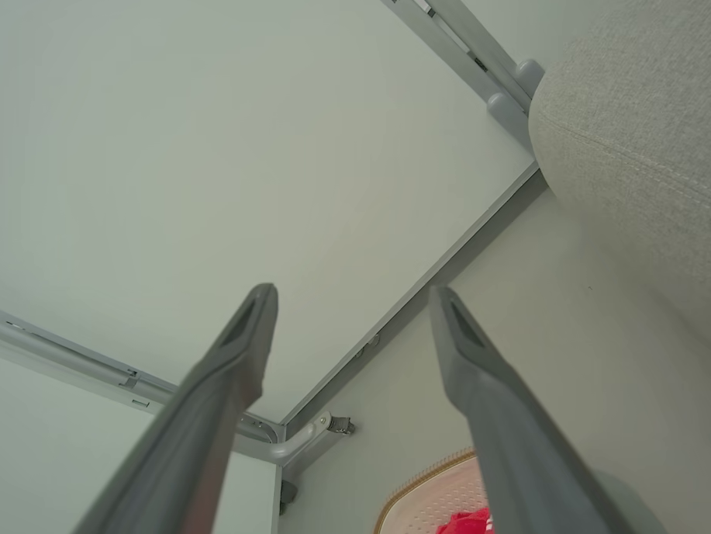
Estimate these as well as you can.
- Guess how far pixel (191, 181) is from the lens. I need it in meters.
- 0.699 meters
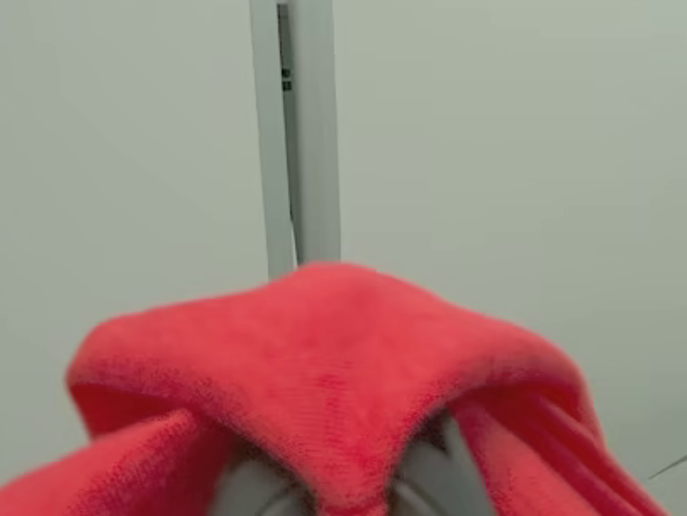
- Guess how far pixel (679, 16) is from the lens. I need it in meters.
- 1.113 meters
